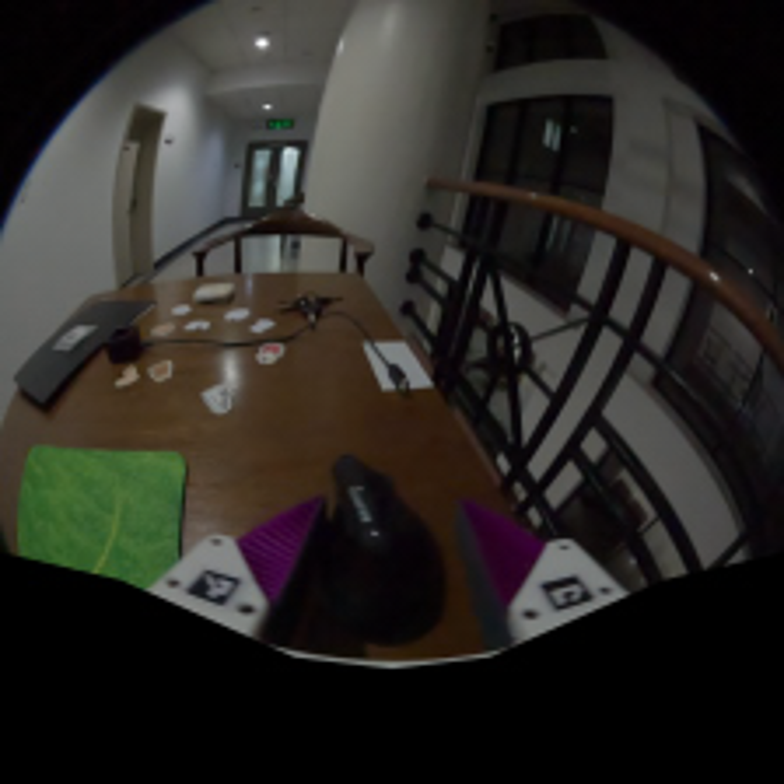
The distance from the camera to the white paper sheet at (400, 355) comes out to 388 mm.
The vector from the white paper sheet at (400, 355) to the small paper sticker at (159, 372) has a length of 302 mm.
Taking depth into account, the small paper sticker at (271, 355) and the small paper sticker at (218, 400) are 96 mm apart.
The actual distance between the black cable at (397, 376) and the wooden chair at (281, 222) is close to 1094 mm.
